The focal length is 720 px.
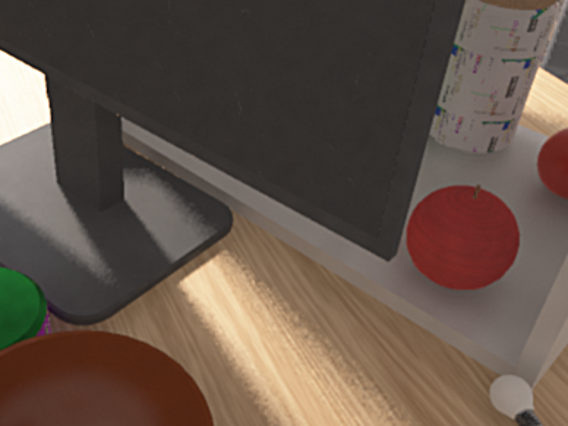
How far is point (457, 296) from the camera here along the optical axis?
518 millimetres

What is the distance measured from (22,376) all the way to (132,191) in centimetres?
21.6

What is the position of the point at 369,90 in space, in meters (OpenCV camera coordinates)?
(0.039, -0.056, 0.337)

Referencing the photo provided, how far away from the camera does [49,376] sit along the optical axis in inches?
15.85

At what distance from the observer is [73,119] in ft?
1.70

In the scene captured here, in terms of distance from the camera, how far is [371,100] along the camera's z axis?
33.9 centimetres

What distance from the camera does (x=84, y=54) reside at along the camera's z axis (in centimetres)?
45.7

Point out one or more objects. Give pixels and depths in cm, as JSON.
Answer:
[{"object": "jar", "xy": [495, 54], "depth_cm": 60.3}, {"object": "bulb", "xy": [516, 403], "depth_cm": 44.4}]

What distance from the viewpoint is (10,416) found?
15.34 inches

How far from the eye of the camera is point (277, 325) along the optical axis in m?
0.49

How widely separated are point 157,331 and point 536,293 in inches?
10.46

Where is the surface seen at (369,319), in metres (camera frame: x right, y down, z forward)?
(0.058, 0.074, 0.509)

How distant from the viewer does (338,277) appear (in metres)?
0.54
